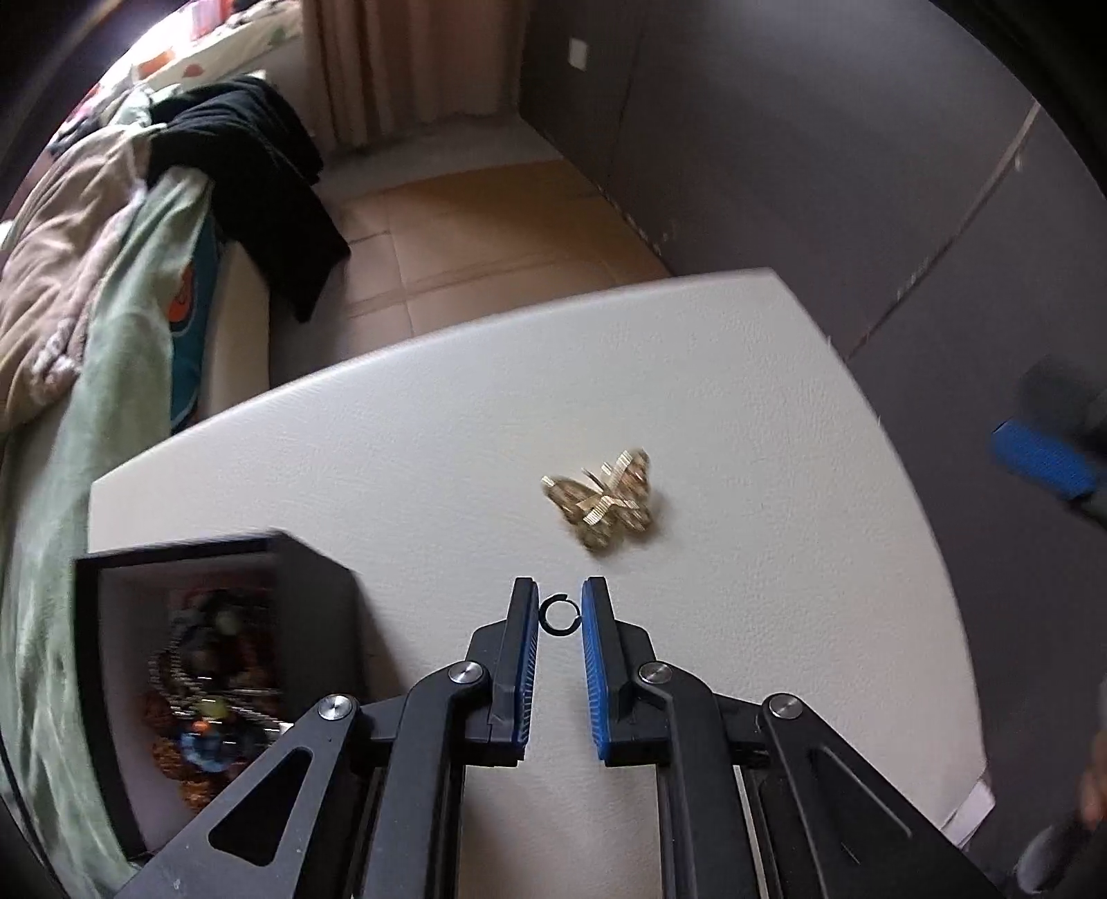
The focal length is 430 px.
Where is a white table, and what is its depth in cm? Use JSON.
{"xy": [727, 388], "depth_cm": 18.2}
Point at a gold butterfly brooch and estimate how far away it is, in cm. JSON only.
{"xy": [606, 503], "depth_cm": 15.2}
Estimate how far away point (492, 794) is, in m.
0.116
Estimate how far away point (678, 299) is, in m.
0.199
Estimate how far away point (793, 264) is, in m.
0.515
